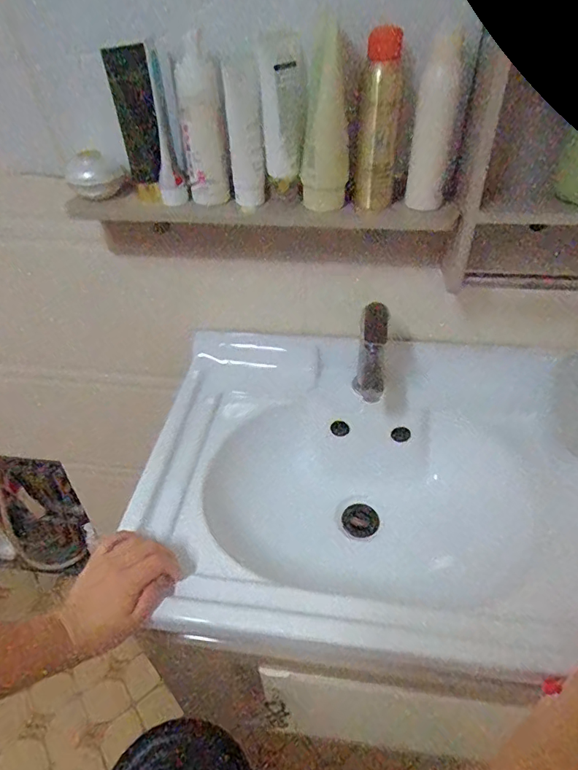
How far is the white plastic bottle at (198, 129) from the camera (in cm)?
54.8
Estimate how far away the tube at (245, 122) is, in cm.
55.3
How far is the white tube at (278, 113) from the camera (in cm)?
53.4
